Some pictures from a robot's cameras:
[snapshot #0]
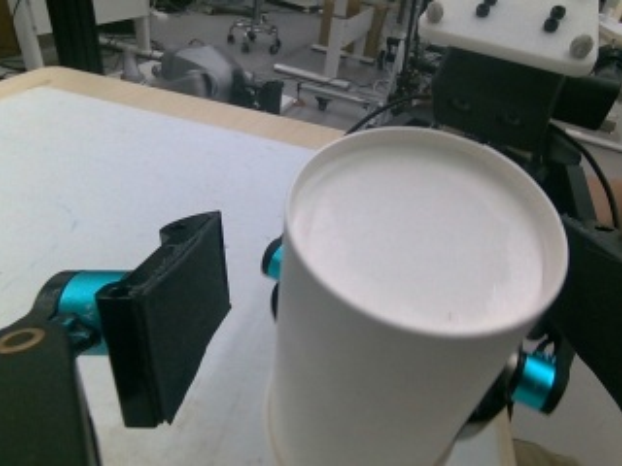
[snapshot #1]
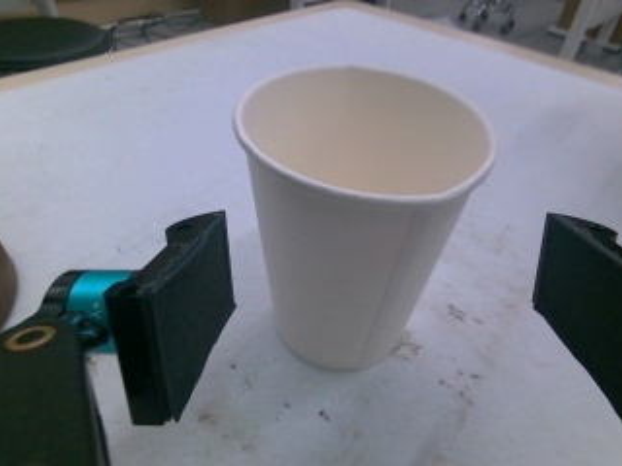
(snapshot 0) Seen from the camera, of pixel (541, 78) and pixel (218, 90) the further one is pixel (218, 90).
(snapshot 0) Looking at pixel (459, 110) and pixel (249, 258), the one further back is pixel (249, 258).
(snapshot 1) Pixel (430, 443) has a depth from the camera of 14.0 centimetres.
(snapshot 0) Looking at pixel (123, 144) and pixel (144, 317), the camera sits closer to pixel (144, 317).
